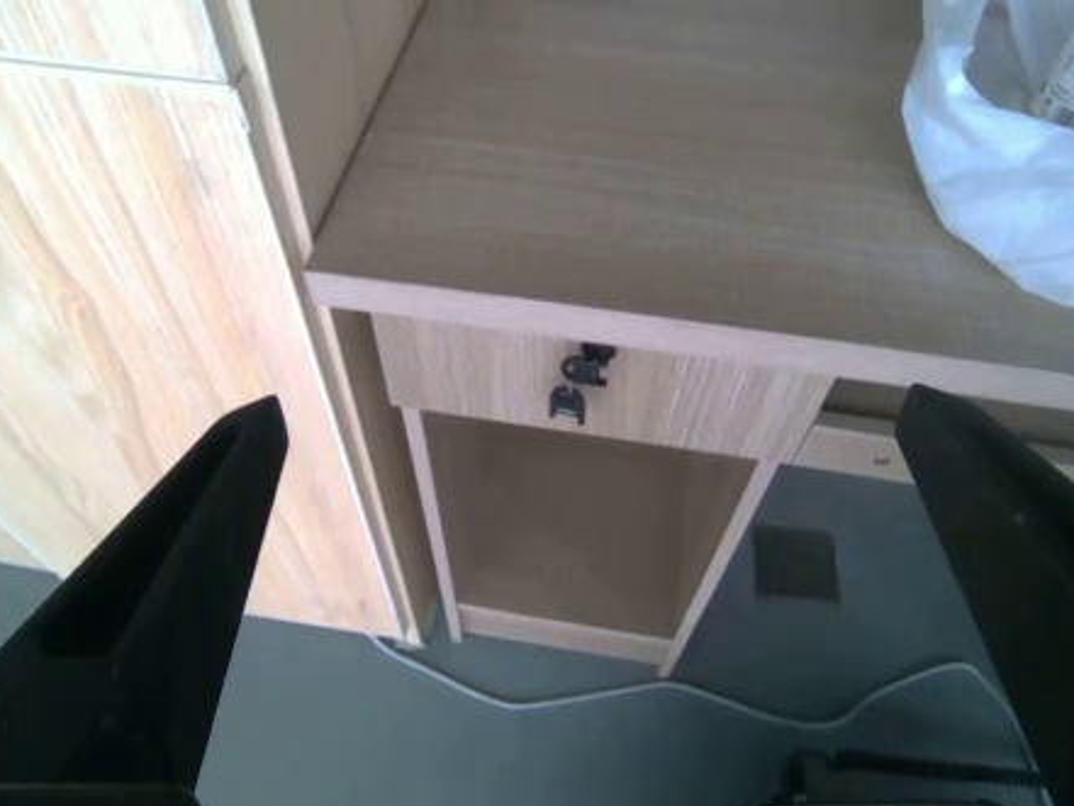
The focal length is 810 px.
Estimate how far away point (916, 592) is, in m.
1.138
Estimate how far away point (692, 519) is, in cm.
92.3
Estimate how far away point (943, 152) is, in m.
0.463
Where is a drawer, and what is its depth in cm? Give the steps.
Position in the image: (695, 403)
Endpoints: (382, 360), (788, 415)
Span in pixels = √((788 - 382)² + (415 - 360)²) = 410 px
Physical span ≈ 27.3 cm
Distance from the camera = focal length × physical span / span in pixels = 810 × 27.3 / 410 = 53.9 cm
